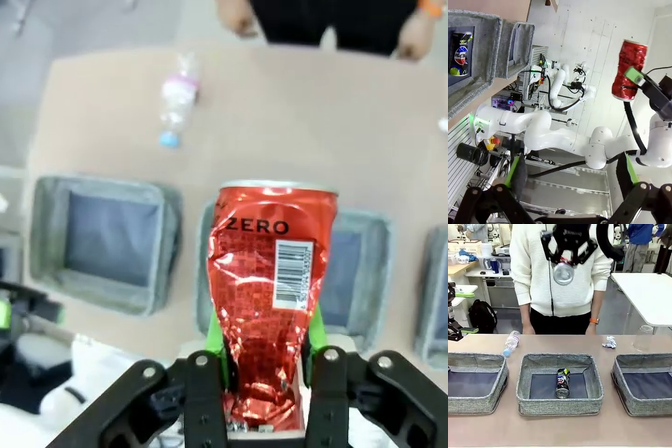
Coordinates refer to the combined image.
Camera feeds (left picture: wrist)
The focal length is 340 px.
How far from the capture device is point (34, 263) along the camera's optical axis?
24.10 inches

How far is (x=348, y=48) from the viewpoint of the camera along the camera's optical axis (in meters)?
0.618

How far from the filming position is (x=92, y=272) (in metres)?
0.649

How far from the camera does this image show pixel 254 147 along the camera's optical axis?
0.569 m

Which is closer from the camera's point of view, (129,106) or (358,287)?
(358,287)

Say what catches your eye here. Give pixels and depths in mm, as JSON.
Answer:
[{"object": "red can", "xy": [269, 298], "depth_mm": 113}]

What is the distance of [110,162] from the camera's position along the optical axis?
63.9 centimetres

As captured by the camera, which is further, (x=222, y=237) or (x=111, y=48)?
(x=111, y=48)

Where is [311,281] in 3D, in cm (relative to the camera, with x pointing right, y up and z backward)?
(2.9, -1.9, -11.1)

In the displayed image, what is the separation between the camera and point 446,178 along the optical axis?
48.8cm

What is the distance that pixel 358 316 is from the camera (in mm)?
521

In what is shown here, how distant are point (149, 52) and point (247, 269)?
63.6 cm

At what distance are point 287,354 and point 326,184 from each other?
1.525ft

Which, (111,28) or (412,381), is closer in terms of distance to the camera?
(412,381)

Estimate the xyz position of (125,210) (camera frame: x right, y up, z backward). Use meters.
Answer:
(-0.185, 0.026, -0.625)

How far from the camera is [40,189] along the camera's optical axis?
1.979ft

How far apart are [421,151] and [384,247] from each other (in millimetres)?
184

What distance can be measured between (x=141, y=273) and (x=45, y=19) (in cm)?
224.2
